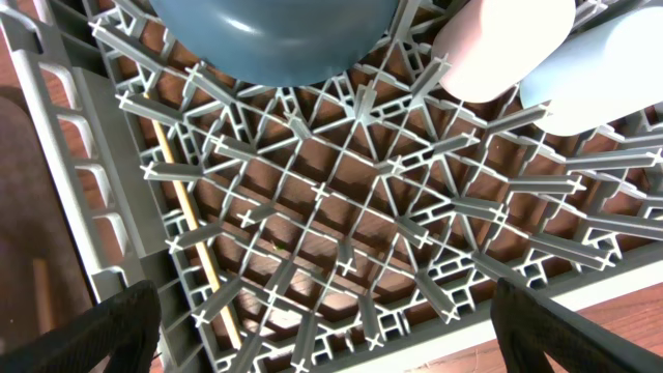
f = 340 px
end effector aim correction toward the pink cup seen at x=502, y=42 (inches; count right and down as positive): (+4.3, -2.6)
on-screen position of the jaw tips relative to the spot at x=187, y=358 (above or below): above
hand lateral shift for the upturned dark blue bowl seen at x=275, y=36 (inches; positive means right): -1.4
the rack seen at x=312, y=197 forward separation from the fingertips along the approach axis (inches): 8.3
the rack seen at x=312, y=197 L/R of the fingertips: left
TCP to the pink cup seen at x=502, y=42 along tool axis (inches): 6.1
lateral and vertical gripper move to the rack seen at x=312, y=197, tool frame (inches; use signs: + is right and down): (-0.6, +2.8)
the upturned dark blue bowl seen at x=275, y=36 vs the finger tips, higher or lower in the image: higher
